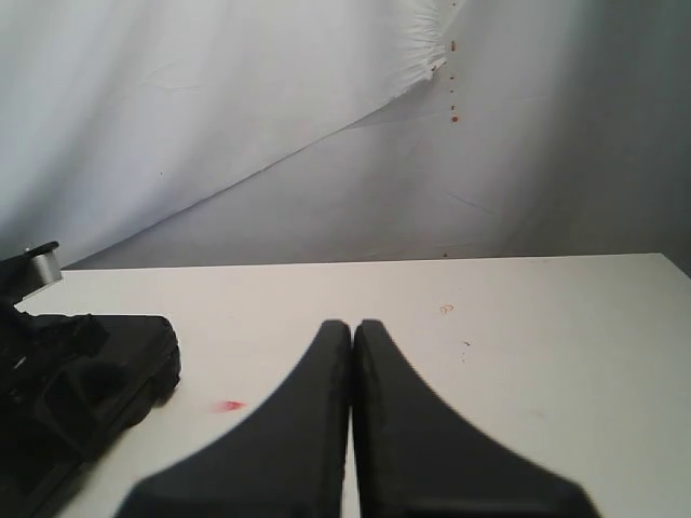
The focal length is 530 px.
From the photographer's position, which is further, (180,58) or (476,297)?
(180,58)

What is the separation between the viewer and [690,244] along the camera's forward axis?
95.9 centimetres

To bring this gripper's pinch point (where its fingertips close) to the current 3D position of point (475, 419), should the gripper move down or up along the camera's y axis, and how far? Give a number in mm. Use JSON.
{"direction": "down", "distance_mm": 110}

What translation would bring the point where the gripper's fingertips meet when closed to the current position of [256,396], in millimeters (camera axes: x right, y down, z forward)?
(-78, 105, 344)

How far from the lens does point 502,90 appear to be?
33.95 inches

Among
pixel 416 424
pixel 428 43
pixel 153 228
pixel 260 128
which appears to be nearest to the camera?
pixel 416 424

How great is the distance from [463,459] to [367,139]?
0.86m

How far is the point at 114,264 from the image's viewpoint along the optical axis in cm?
100.7

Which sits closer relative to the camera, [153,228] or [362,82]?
[362,82]

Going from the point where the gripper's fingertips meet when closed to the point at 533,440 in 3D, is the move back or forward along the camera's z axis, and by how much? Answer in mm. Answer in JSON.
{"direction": "forward", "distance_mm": 278}

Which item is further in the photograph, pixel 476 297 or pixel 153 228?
pixel 153 228

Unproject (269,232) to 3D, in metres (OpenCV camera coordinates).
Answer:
(-0.138, -0.008, 0.973)

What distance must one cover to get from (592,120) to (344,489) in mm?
745

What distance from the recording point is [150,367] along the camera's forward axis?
17.19 inches

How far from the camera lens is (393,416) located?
7.6cm

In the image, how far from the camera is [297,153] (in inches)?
35.77

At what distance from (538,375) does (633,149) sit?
589mm

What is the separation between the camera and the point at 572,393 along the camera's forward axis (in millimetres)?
446

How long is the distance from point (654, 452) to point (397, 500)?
41.6cm

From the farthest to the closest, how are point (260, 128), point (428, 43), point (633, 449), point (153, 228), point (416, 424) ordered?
point (153, 228), point (260, 128), point (428, 43), point (633, 449), point (416, 424)

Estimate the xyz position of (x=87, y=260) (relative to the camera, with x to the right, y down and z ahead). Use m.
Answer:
(-0.478, 0.044, 0.998)

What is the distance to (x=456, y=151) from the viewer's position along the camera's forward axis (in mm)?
904

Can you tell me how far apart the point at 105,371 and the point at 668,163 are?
90.5 cm

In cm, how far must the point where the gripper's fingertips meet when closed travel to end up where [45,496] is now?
31.3

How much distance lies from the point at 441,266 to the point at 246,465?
632 millimetres

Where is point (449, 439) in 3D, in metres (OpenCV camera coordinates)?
(0.014, 0.026, 0.069)

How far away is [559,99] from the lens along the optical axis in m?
0.86
